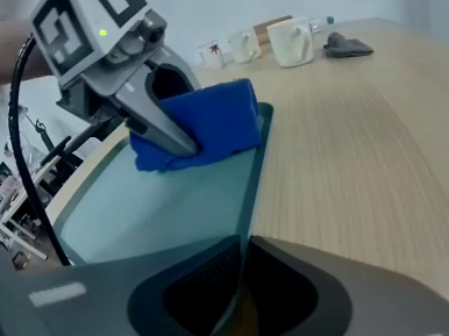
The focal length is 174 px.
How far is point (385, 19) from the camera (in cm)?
54.8
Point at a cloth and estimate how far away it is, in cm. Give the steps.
Pixel: (204, 126)
Edge pixels: (186, 92), (204, 164)
Size in the image = sqrt((204 - 186)^2 + (164 - 92)^2) = 74 px
Real size ≈ 7.6 cm
Distance = focal length * real size / size in the image = 174 * 7.6 / 74 = 17.9 cm
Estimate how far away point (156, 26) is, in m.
0.119
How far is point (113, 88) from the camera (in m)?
0.112
